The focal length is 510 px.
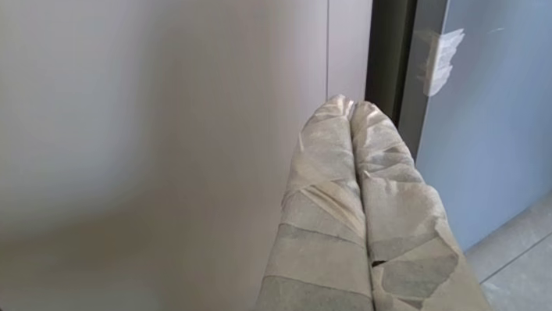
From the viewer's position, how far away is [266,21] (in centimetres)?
54.8

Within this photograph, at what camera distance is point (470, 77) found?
27.26 inches

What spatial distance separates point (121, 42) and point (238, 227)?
0.367 m

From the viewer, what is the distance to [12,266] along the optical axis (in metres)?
0.559

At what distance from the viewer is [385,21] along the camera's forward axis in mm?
663

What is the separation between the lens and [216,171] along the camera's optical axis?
654mm

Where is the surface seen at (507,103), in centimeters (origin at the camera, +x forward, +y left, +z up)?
(80.3, -37.4, 8.5)

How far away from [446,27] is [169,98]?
332 mm

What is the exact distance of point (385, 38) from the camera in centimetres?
67.9

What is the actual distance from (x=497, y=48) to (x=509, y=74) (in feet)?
0.270

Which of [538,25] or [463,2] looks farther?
[538,25]

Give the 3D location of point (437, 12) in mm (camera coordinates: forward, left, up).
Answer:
(582, -188, 167)

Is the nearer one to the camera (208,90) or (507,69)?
(208,90)

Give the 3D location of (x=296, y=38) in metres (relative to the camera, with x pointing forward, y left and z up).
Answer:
(0.590, -0.023, 0.136)

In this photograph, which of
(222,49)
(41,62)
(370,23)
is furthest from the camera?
(370,23)

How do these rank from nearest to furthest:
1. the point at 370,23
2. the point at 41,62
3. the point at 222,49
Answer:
1. the point at 41,62
2. the point at 222,49
3. the point at 370,23

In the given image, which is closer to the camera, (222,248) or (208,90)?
(208,90)

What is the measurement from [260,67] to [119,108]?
16.5 centimetres

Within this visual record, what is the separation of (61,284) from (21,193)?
0.532 feet

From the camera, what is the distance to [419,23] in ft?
2.015

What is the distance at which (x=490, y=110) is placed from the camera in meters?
0.784

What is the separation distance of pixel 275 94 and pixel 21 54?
0.289 meters

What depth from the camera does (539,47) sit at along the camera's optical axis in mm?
749
